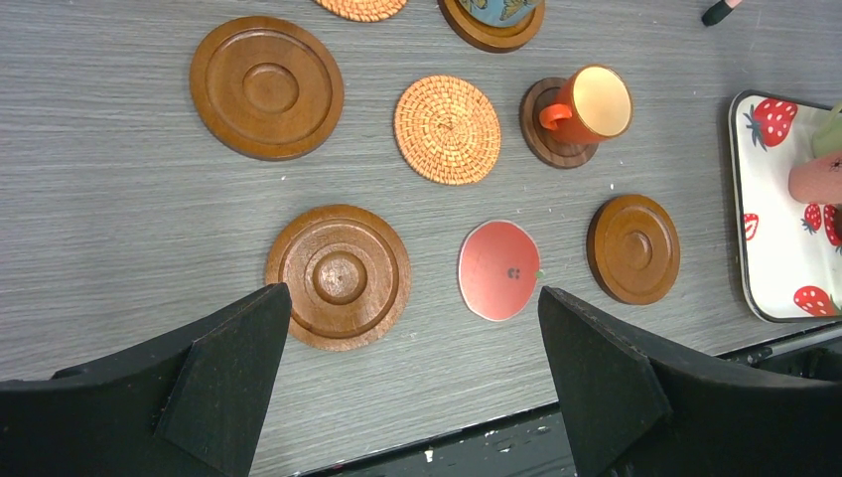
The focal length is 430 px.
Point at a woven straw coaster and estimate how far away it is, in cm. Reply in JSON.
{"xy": [446, 116], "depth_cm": 36.9}
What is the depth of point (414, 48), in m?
0.372
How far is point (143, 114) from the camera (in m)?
0.298
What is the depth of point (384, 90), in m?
0.359
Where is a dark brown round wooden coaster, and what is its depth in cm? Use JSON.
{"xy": [267, 86], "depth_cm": 32.1}
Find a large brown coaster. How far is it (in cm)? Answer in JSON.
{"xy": [632, 236], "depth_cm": 42.2}
